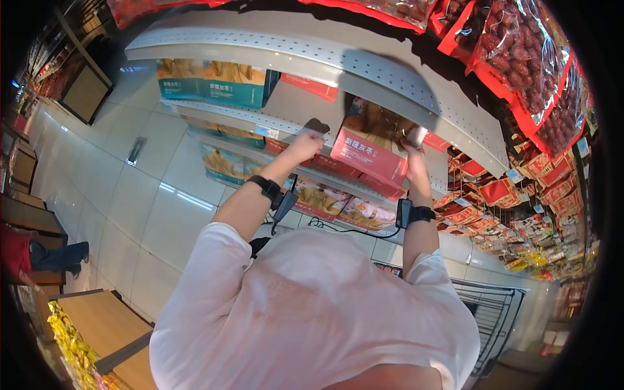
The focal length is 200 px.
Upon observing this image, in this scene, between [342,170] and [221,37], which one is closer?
[221,37]

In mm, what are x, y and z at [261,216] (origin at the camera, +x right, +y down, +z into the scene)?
(-77, 51, 387)

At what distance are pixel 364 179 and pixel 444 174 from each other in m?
0.373

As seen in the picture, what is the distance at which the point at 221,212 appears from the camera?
0.338 m

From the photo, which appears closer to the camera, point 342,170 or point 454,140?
point 454,140

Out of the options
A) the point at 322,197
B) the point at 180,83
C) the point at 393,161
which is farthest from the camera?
the point at 322,197

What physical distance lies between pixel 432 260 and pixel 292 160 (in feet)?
1.247

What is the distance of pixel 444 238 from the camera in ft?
5.696

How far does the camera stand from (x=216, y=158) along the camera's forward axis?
117.4cm

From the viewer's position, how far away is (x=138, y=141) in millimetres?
1633

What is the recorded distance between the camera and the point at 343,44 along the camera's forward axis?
1.111ft

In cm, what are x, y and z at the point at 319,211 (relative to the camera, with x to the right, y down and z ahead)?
(12.3, 13.1, 128.7)

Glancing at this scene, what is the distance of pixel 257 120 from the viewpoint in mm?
623

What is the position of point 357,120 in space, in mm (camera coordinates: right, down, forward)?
(154, -190, 503)

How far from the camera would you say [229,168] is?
46.01 inches

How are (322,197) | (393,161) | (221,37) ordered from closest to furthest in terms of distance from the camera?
(221,37), (393,161), (322,197)

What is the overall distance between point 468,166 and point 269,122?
0.734 meters

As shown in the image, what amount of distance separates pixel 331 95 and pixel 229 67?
0.363 meters

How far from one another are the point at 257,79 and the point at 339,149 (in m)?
0.326

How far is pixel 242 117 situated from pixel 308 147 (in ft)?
0.997

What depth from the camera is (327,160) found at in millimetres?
875

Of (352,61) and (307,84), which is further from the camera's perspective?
(307,84)

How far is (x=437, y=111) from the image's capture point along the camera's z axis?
1.049ft
